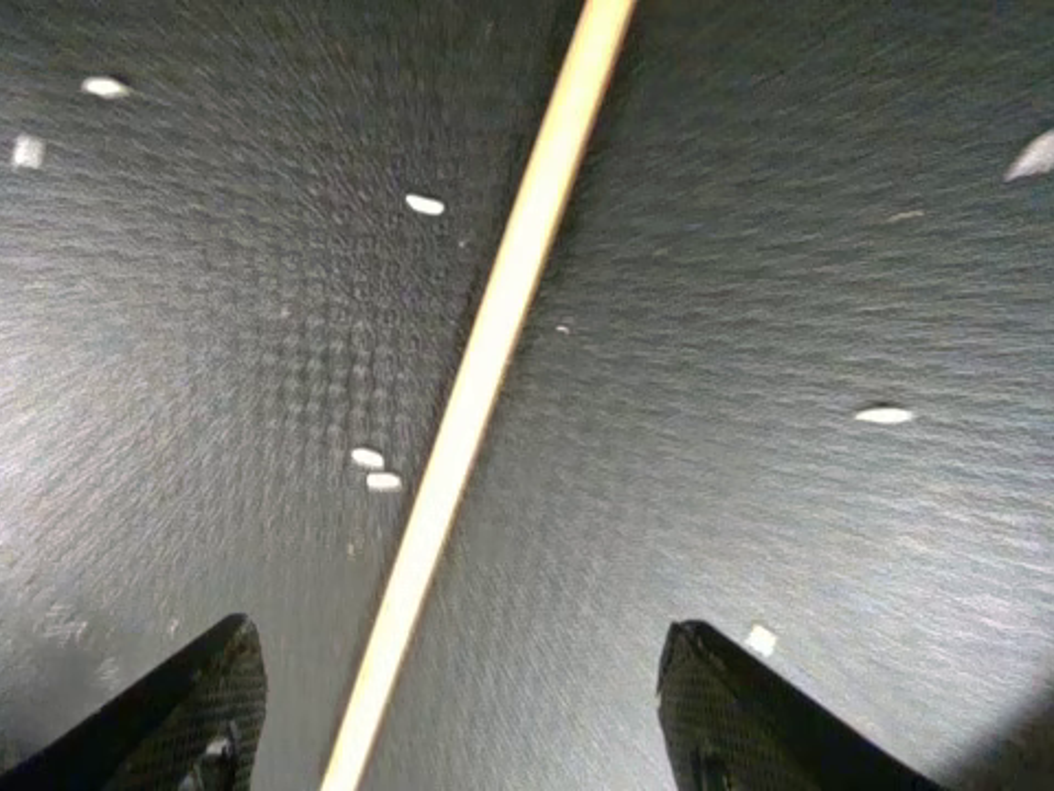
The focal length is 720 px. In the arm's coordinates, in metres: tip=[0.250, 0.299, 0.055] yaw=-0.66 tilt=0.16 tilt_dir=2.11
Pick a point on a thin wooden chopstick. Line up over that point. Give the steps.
Thin wooden chopstick: at (481, 396)
Where the gripper would land: (507, 463)
Error right in the image ≈ -0.005 m
Error up in the image ≈ 0.015 m
Image right, in the arm's axes = (cos(yaw), sin(yaw)) = (cos(-0.66), sin(-0.66)) = (0.790, -0.613)
Image up, in the arm's axes = (-sin(yaw), cos(yaw)) = (0.613, 0.790)
Move = error right × image right + error up × image up = -0.005 × (0.790, -0.613) + 0.015 × (0.613, 0.790) = (0.005, 0.015) m
New position = tip + move = (0.250, 0.299) + (0.005, 0.015) = (0.255, 0.314) m
Distance to move = √(0.005² + 0.015²) = 0.016 m
Lined up before the move (within 0.02 m)? 0.016 < 0.02, so yes
